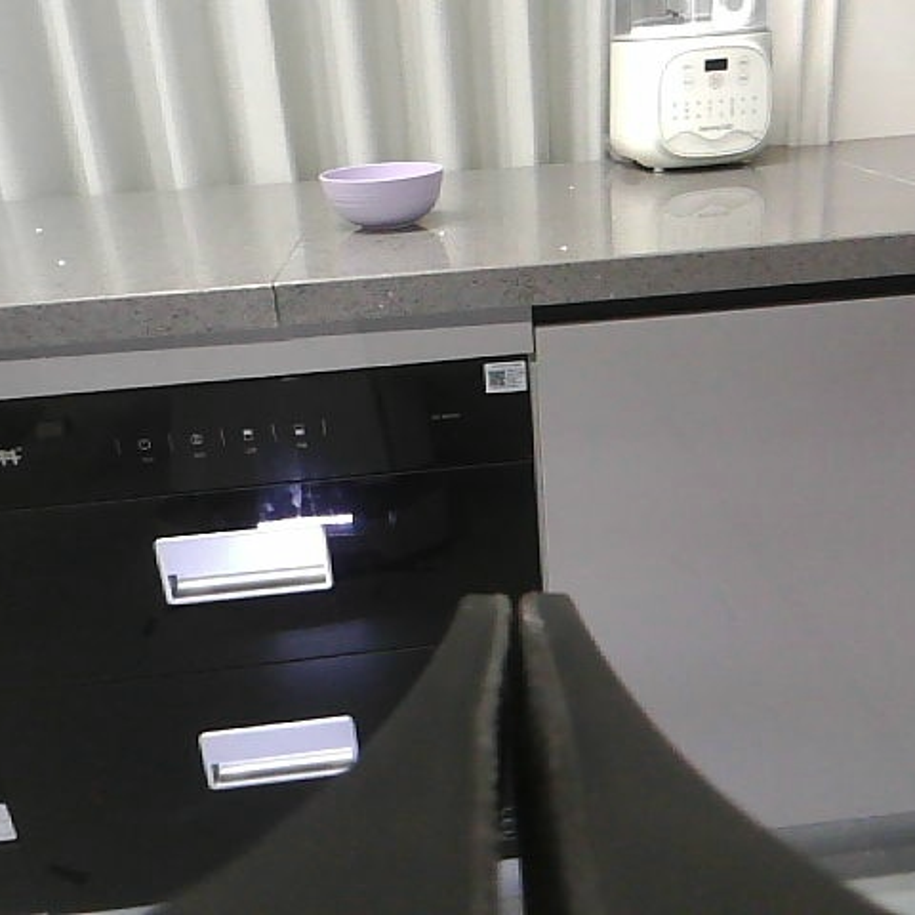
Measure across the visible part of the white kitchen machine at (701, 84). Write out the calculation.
Actual size ≈ 21.4 cm
Endpoints: (610, 84), (771, 84)
Size in pixels = 771 - 610 = 161 px
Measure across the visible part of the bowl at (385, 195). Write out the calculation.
Actual size ≈ 11.4 cm
Endpoints: (330, 200), (438, 191)
Size in pixels = √((438 - 330)² + (200 - 191)²) = 108 px
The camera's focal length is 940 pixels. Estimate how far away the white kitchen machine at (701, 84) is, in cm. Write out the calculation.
Depth = focal length × actual size / size in pixels = 940 × 21.4 / 161 = 124.9 cm
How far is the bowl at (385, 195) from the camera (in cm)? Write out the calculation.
Depth = focal length × actual size / size in pixels = 940 × 11.4 / 108 = 99.2 cm
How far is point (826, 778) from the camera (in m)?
1.149
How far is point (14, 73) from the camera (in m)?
1.359
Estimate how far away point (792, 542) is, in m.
1.004
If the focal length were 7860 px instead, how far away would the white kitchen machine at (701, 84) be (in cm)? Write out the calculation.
Depth = focal length × actual size / size in pixels = 7860 × 21.4 / 161 = 1044.7 cm
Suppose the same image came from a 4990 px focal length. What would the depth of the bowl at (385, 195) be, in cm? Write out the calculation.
Depth = focal length × actual size / size in pixels = 4990 × 11.4 / 108 = 526.7 cm
